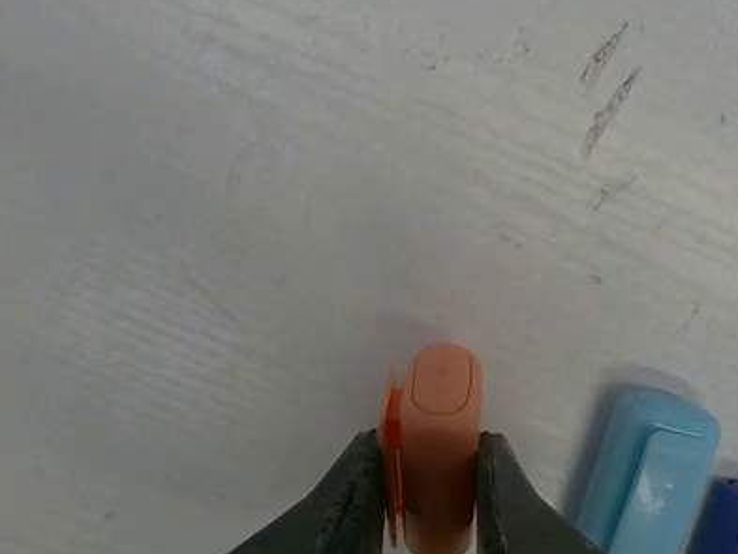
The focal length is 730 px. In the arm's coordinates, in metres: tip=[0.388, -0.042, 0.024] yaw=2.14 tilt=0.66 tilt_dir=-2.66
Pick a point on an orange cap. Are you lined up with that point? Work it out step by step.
Orange cap: at (430, 427)
Spot straight below the gripper: (437, 446)
Error right in the image ≈ -0.002 m
Error up in the image ≈ 0.011 m
Image right, in the arm's axes = (cos(yaw), sin(yaw)) = (cos(2.14), sin(2.14)) = (-0.539, 0.842)
Image up, in the arm's axes = (-sin(yaw), cos(yaw)) = (-0.842, -0.539)
Move = error right * image right + error up * image up = -0.002 * (-0.539, 0.842) + 0.011 * (-0.842, -0.539) = (-0.008, -0.008) m
Goal = tip + move = (0.388, -0.042) + (-0.008, -0.008) = (0.380, -0.050) m
Length of the move = sqrt((-0.008)^2 + (-0.008)^2) = 0.011 m
Lined up (within 0.02 m)? 0.011 < 0.02, so yes
